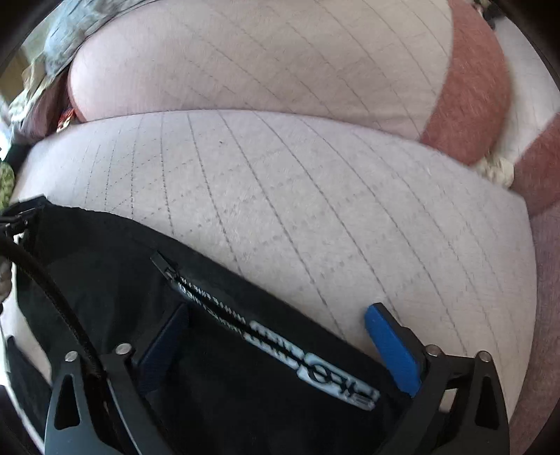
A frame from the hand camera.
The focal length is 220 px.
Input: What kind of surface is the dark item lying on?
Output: It is lying on a pale padded surface with lines of stitching.
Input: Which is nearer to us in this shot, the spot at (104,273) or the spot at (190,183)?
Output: Looking at the spot at (104,273) and the spot at (190,183), the camera sits closer to the spot at (104,273).
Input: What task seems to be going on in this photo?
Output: A gripper seems to be handling a piece of dark fabric.
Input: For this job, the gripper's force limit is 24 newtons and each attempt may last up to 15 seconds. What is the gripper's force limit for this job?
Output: 24 newtons
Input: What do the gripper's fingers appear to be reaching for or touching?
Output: They appear to be at a piece of black fabric with a pale strip on it.
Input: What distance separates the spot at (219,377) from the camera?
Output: The spot at (219,377) lies at roughly 3 inches from the camera.
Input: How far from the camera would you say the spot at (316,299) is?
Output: Judging by eye, the spot at (316,299) is 4 inches from the camera.
